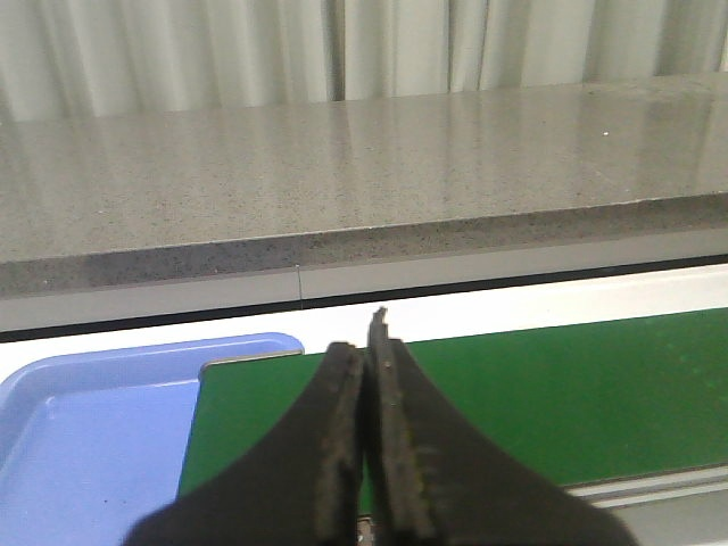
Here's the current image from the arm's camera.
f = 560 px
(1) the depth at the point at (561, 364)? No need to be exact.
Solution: about 41 cm
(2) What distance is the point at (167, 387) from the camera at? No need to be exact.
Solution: about 51 cm
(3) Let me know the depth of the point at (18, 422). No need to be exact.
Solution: about 47 cm
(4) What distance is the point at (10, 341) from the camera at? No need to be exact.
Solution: about 60 cm
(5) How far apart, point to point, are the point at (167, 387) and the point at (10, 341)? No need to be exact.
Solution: about 21 cm
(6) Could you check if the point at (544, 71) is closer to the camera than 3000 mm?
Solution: yes
